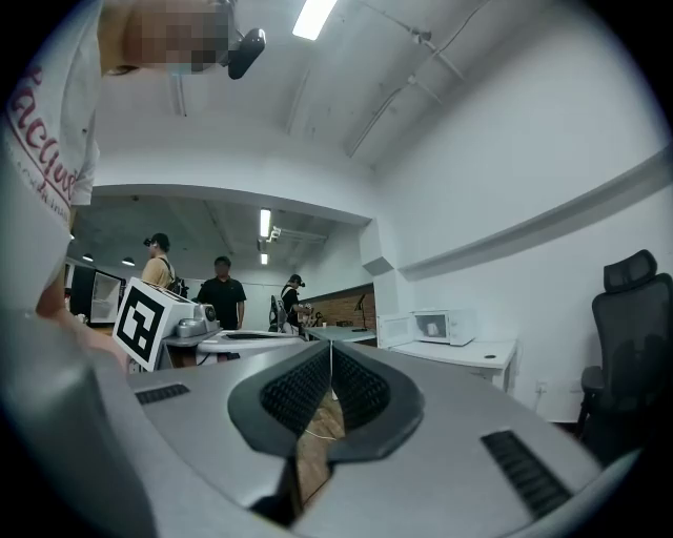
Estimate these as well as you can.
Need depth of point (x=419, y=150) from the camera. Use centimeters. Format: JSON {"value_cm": 148}
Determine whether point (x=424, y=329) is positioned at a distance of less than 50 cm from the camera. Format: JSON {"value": false}
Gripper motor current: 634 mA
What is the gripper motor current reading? The gripper motor current reads 634 mA.
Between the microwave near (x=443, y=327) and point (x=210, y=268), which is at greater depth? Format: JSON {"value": "point (x=210, y=268)"}
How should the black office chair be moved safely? Hold it by the backrest or armrest and roll it slowly, keeping clear of people and furniture.
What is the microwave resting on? A white table
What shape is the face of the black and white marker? The marker's face is square.
